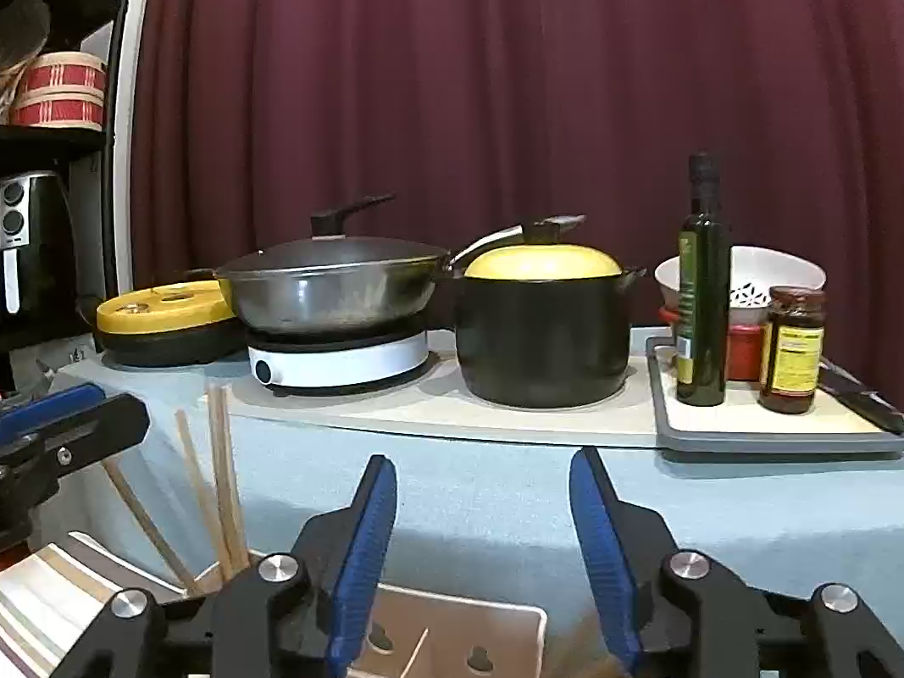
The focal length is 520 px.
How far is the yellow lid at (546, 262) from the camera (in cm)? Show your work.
Real size ≈ 16.8 cm
Edge pixels: (471, 262), (617, 262)
Size in the image = 617 - 471 = 146 px
Distance = focal length × real size / size in the image = 520 × 16.8 / 146 = 59.8 cm
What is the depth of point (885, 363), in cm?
66.6
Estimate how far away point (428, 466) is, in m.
0.500
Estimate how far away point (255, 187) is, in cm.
103.5
